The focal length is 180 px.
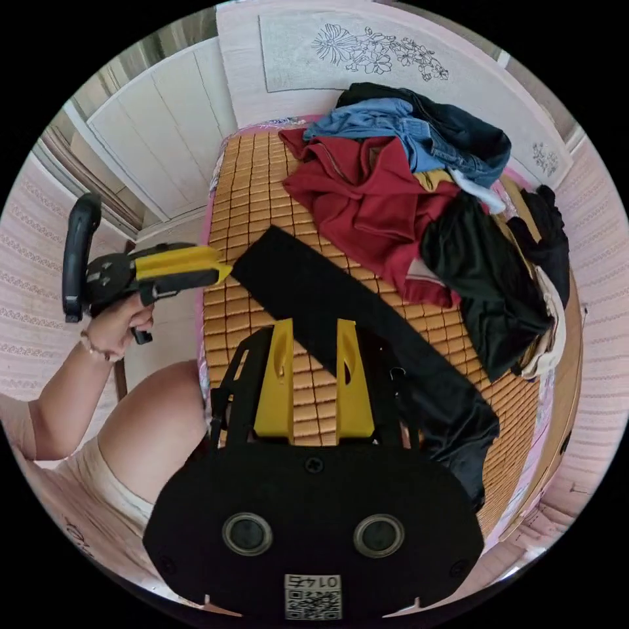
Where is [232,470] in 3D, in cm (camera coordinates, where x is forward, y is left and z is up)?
(4.1, 2.5, -4.4)

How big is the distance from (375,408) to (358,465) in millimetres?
26

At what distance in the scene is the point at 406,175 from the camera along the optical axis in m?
0.188

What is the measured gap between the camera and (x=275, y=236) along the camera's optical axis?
257mm

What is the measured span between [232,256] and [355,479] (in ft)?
0.970

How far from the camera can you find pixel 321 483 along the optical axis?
0.039m

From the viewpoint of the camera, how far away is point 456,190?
19.1 centimetres

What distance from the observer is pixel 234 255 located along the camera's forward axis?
256 mm

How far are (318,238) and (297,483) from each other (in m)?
0.276

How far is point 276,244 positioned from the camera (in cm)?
25.6

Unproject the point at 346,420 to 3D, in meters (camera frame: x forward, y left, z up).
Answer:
(0.062, -0.012, -0.037)

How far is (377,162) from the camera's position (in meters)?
0.188

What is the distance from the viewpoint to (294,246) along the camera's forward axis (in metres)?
0.255

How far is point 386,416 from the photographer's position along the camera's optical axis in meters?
0.062

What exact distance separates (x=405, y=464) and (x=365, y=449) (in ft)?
0.045

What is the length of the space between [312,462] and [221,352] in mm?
231

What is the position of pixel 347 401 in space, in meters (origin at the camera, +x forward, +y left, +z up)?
(0.069, -0.013, -0.032)
